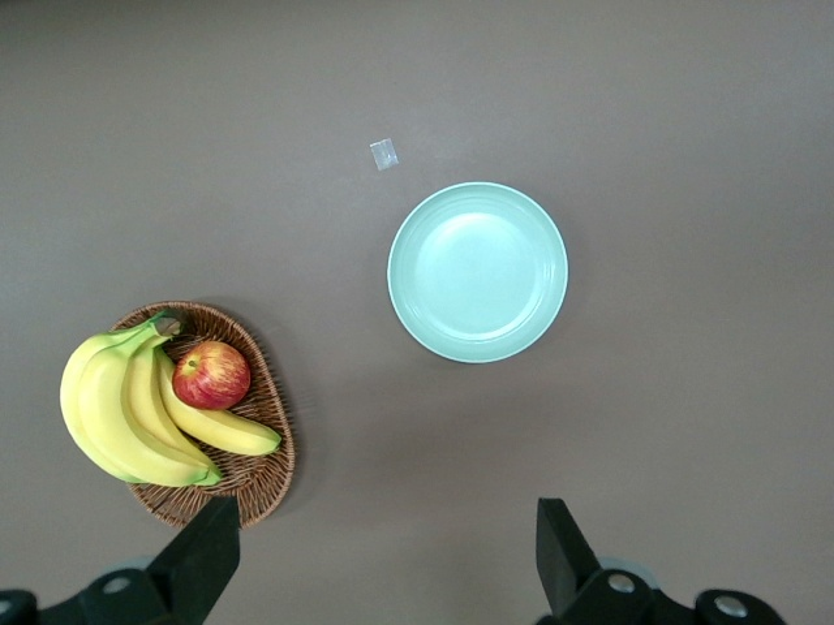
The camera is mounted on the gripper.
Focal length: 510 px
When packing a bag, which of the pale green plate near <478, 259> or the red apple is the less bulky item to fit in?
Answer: the red apple
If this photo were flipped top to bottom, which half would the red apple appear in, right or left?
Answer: left
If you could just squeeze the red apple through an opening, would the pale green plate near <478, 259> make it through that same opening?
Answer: no
